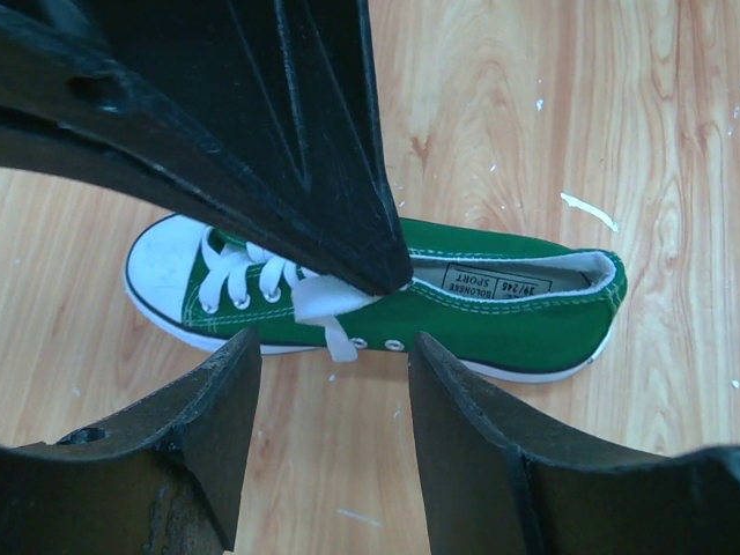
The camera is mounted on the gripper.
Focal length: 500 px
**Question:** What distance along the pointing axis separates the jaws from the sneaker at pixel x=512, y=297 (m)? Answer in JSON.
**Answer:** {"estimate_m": 0.040}

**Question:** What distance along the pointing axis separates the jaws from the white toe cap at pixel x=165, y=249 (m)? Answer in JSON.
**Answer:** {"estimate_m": 0.110}

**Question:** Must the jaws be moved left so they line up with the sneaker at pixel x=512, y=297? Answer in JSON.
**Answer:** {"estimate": false}

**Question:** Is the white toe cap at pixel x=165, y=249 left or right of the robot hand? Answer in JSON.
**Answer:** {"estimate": "left"}

